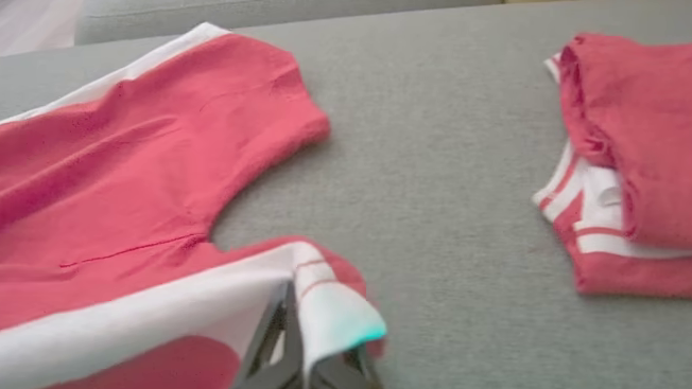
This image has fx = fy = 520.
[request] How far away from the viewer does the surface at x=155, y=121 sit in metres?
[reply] ~0.337 metres
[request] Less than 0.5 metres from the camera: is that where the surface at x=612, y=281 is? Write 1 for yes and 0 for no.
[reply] 1
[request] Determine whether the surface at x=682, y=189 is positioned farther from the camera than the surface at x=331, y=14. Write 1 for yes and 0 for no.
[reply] 0
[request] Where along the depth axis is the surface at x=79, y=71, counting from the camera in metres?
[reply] ~0.443 metres
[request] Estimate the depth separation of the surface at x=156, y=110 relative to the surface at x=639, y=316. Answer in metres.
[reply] ~0.125 metres
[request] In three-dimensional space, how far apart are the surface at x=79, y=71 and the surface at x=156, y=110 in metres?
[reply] ~0.147 metres
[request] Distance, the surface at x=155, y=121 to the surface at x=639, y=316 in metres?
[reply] ~0.286 metres
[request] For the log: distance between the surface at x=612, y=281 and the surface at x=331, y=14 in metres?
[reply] ~0.513 metres
